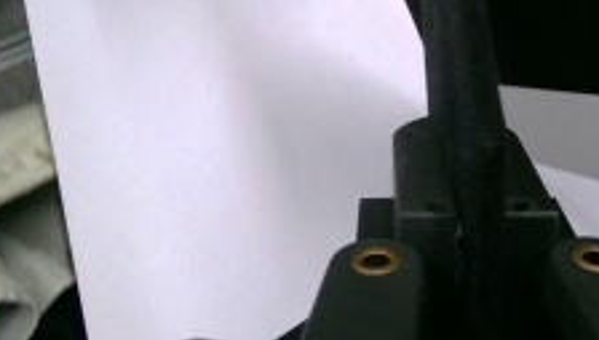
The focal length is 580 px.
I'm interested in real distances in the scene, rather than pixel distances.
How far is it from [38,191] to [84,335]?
0.286 ft

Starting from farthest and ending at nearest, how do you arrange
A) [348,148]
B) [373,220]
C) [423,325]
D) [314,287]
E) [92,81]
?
[92,81] → [348,148] → [314,287] → [373,220] → [423,325]

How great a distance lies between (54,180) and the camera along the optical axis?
0.361 meters

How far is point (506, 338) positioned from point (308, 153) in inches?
6.60

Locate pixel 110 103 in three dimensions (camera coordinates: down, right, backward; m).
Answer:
(-0.031, -0.084, -0.281)

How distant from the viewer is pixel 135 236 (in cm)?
24.3

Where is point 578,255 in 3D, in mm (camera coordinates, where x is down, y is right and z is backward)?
(11, 34, -67)

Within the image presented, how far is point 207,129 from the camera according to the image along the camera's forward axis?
260mm

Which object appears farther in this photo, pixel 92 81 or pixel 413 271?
pixel 92 81

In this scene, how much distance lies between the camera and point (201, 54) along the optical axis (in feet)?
0.926

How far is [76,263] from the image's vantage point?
0.245m

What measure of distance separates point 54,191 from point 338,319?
0.328 m

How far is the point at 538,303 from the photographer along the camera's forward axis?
0.072 m

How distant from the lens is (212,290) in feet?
0.729

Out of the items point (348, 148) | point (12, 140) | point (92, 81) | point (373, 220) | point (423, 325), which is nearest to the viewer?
point (423, 325)

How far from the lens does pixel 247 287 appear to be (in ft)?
0.719

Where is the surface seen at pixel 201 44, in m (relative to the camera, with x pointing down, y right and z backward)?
(-0.060, -0.045, -0.285)

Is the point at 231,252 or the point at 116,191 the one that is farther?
the point at 116,191

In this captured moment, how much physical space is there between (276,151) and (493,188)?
18.6cm

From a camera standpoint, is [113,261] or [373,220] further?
[113,261]

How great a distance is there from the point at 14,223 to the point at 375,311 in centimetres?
33.2

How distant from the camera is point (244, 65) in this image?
272 millimetres

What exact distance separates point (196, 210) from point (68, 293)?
0.433ft
